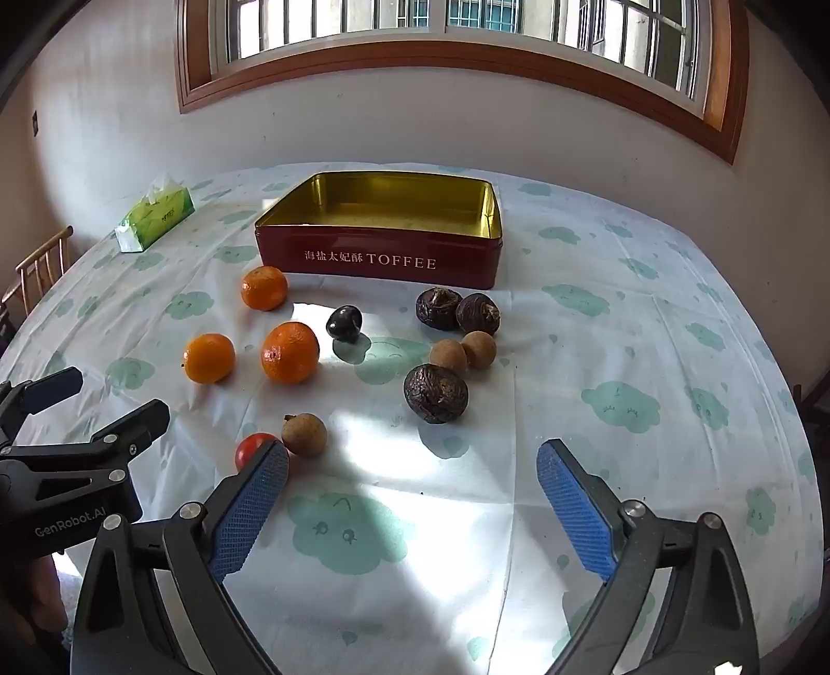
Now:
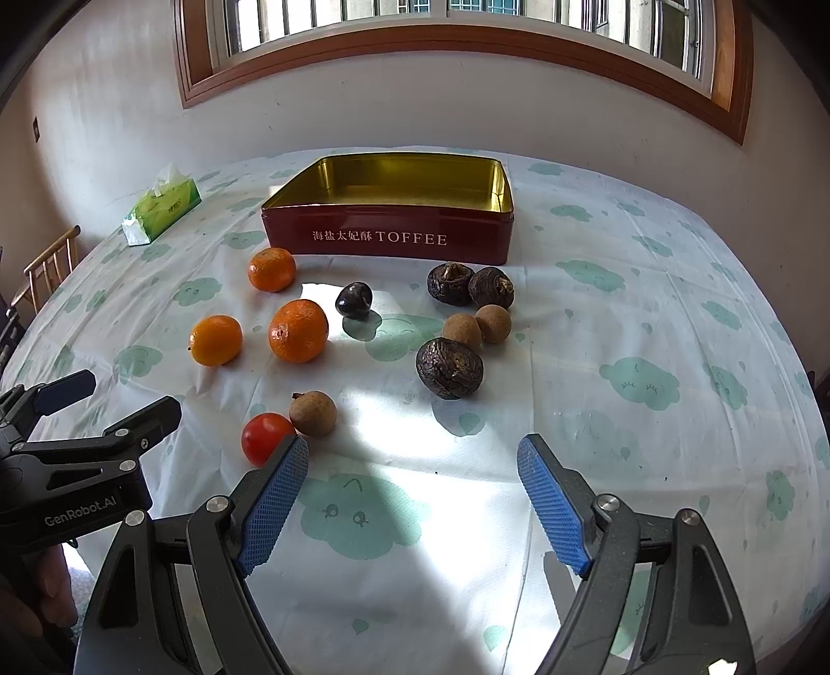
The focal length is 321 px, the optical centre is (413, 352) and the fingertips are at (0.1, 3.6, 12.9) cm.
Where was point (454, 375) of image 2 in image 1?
[440, 401]
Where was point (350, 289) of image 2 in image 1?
[341, 313]
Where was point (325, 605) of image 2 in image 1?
[315, 618]
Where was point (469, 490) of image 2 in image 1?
[453, 510]
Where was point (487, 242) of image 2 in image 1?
[475, 267]
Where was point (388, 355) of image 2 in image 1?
[377, 379]
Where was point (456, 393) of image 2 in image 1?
[441, 418]
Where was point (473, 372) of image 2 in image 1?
[458, 398]
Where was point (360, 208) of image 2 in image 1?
[352, 231]
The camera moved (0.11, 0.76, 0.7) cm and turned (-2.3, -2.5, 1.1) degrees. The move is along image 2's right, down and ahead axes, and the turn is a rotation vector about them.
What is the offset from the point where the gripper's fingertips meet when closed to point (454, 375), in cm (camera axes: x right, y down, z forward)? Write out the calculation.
In image 1: (440, 401)
Lens distortion: too large to triangulate
Depth by eye: about 16.5 cm
Right of the camera = (x - centre x) * depth / focal length = (454 - 413) * 16.5 / 321 = 2.1 cm
Down from the camera = (y - centre y) * depth / focal length = (375 - 352) * 16.5 / 321 = 1.2 cm
From the fingertips = (right, down, depth) - fingertips = (2.1, 1.2, 16.5) - (0.1, 3.6, 12.9) = (2.0, -2.4, 3.6) cm
Between the fingers? no
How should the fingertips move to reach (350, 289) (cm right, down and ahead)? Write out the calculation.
In image 1: (341, 313)
Lens distortion: small
With the camera's turn undone = (341, 313) rotated by (2.3, 2.5, -1.1) degrees = (354, 302)
Disparity in y = 302 - 289 = 13 px
Pixels from centre = 302 - 352 = -50 px
Depth = (focal length * move down - pixels from centre * move ahead) / disparity = (321 * 0.76 - (-50) * 0.7) / 13 = (243.96 - (-35)) / 13 = 278.96 / 13 = 21.5 cm
Right of the camera = (x - centre x) * depth / focal length = (350 - 413) * 21.5 / 321 = -4.2 cm
Down from the camera = (y - centre y) * depth / focal length = (289 - 352) * 21.5 / 321 = -4.2 cm
From the fingertips = (right, down, depth) - fingertips = (-4.2, -4.2, 21.5) - (0.1, 3.6, 12.9) = (-4.3, -7.8, 8.6) cm
Between the fingers? no
